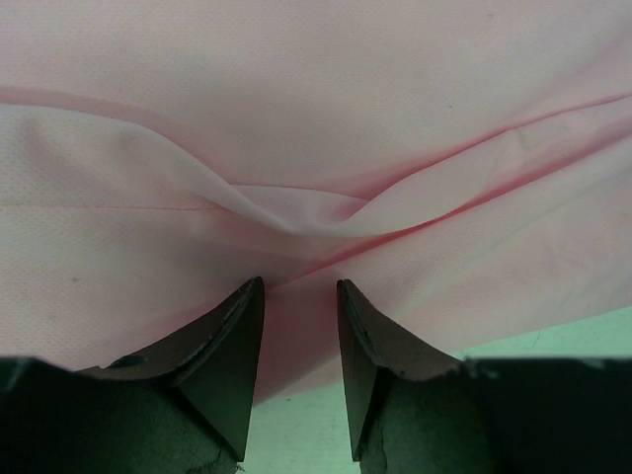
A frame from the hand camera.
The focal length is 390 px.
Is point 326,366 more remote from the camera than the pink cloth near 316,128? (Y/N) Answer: Y
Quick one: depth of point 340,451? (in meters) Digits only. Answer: 0.196
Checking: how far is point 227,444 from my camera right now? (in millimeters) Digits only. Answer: 88
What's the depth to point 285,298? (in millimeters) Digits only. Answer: 167
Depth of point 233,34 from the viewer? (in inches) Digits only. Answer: 5.1
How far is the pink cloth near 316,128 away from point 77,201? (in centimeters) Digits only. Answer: 8.9
